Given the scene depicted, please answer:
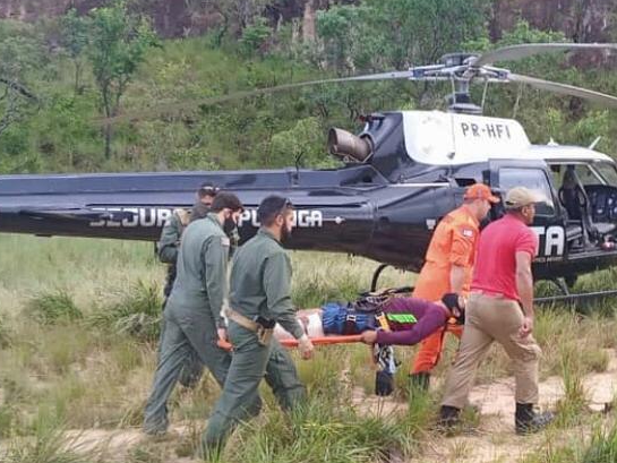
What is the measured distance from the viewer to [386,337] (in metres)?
6.50

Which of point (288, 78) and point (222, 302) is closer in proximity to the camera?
point (222, 302)

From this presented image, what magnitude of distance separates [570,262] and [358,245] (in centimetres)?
238

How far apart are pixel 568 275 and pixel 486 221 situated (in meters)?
1.52

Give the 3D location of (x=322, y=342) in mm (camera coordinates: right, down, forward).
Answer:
(108, 805, 6528)

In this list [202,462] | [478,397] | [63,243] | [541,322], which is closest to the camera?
[202,462]

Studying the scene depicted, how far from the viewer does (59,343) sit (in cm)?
859

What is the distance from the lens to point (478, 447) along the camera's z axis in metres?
6.06

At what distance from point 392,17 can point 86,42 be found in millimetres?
10507

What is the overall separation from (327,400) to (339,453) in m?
0.94

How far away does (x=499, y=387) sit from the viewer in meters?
7.66

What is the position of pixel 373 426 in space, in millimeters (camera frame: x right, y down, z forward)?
(432, 1276, 5878)

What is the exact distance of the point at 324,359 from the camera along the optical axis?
24.9 feet

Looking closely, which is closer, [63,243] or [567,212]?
[567,212]

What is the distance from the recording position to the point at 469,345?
625 centimetres

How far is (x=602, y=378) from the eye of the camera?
7.80 m

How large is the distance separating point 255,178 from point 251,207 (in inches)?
19.8

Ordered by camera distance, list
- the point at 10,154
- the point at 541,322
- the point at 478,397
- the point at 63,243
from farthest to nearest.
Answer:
the point at 10,154 → the point at 63,243 → the point at 541,322 → the point at 478,397

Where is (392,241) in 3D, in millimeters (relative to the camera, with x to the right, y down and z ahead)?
(830, 101, 8701)

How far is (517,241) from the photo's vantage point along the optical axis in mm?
5972

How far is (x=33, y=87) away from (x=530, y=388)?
2688 centimetres

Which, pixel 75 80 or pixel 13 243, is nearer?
pixel 13 243

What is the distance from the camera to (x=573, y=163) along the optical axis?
959cm
